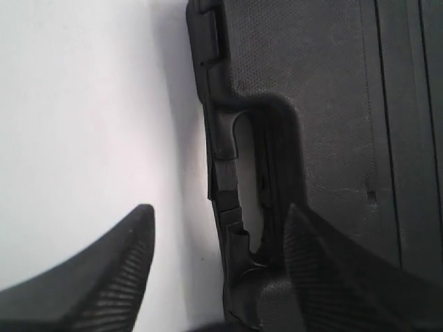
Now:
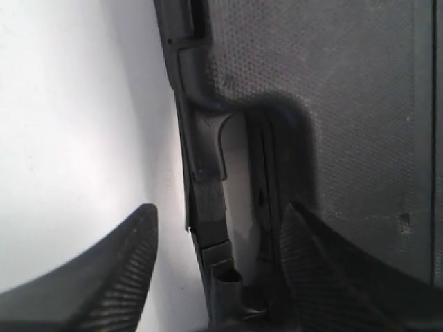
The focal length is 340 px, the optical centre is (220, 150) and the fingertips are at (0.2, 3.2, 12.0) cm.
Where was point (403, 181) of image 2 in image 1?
[367, 164]
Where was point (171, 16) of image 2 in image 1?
[204, 46]
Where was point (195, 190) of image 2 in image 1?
[216, 166]
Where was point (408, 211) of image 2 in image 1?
[373, 188]
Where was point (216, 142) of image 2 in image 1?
[231, 131]
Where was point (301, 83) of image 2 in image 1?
[288, 88]
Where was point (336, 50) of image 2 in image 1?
[311, 68]
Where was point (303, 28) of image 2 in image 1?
[288, 53]
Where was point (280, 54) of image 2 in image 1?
[274, 69]
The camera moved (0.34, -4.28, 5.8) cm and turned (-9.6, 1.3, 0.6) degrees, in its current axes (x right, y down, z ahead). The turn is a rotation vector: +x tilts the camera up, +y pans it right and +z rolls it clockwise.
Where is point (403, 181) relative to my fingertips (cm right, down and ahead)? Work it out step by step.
In image 1: (367, 164)
Lens distortion: small
With the camera's turn undone = (367, 164) rotated by (9.6, -1.3, -0.6) degrees = (359, 105)
Disparity in y = 105 − 181 = -76 px
Pixels from centre = 105 − 150 = -45 px
Depth = (focal length × move down − pixels from centre × move ahead) ÷ disparity = (340 × (-4.28) − (-45) × 5.8) ÷ (-76) = (-1455.2 − (-261)) ÷ (-76) = -1194.2 ÷ (-76) = 15.7 cm
Right of the camera = (x − centre x) × depth ÷ focal length = (403 − 220) × 15.7 ÷ 340 = 8.5 cm
Down from the camera = (y − centre y) × depth ÷ focal length = (181 − 150) × 15.7 ÷ 340 = 1.4 cm
From the fingertips = (right, down, depth) − fingertips = (8.5, 1.4, 15.7) − (0.2, 3.2, 12.0) = (8.3, -1.8, 3.7) cm
Would closing now pinch that exact spot? no
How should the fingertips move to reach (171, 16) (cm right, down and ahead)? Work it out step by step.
In image 1: (204, 46)
Lens distortion: small
With the camera's turn undone = (204, 46) rotated by (9.6, -1.3, -0.6) degrees = (193, -20)
Disparity in y = -20 − 16 = -36 px
Pixels from centre = -20 − 150 = -170 px
Depth = (focal length × move down − pixels from centre × move ahead) ÷ disparity = (340 × (-4.28) − (-170) × 5.8) ÷ (-36) = (-1455.2 − (-986)) ÷ (-36) = -469.2 ÷ (-36) = 13.0 cm
Right of the camera = (x − centre x) × depth ÷ focal length = (171 − 220) × 13.0 ÷ 340 = -1.9 cm
Down from the camera = (y − centre y) × depth ÷ focal length = (16 − 150) × 13.0 ÷ 340 = -5.1 cm
From the fingertips = (right, down, depth) − fingertips = (-1.9, -5.1, 13.0) − (0.2, 3.2, 12.0) = (-2.1, -8.3, 1.0) cm
Would closing now pinch that exact spot? no
